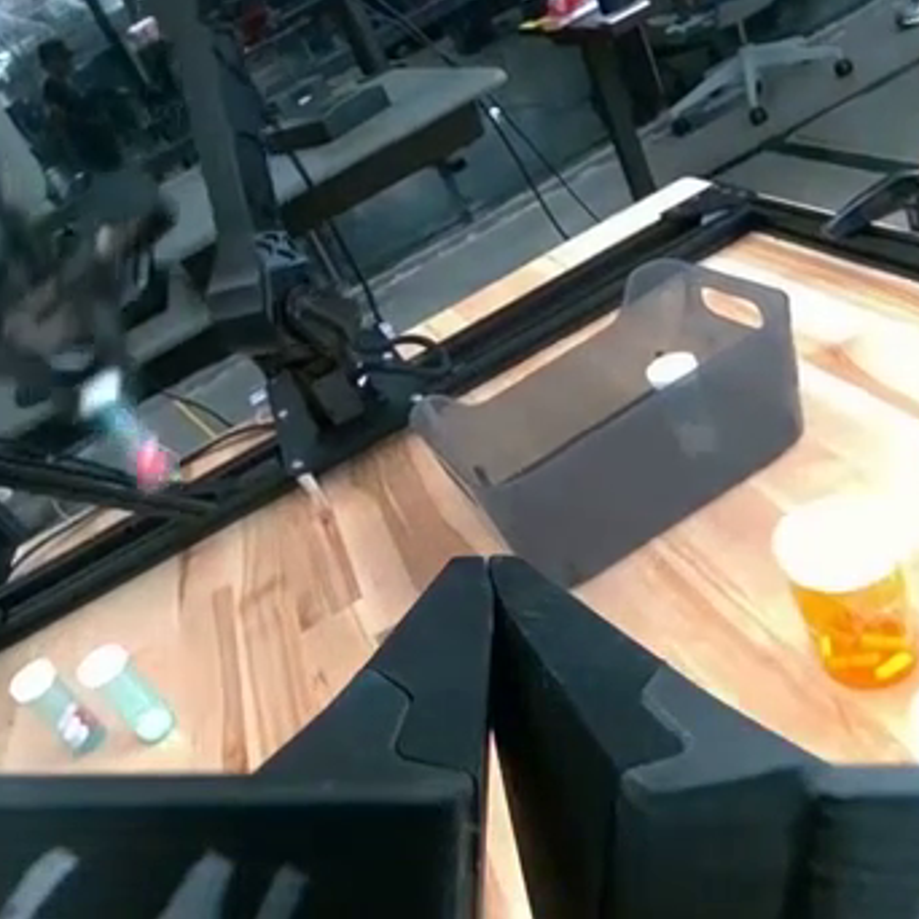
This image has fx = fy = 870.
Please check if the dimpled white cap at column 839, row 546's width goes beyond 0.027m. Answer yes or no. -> yes
